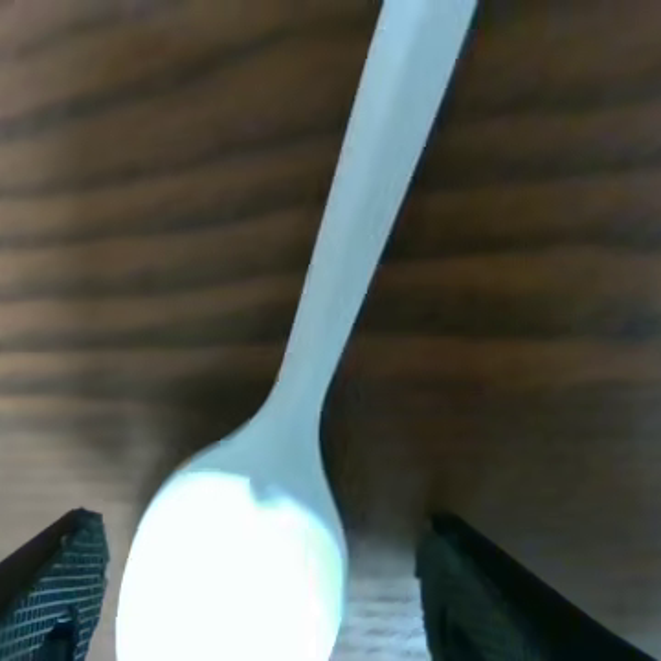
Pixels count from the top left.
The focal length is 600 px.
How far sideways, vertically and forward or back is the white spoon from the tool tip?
You'd move 2 mm left, 2 mm down and 5 mm back.

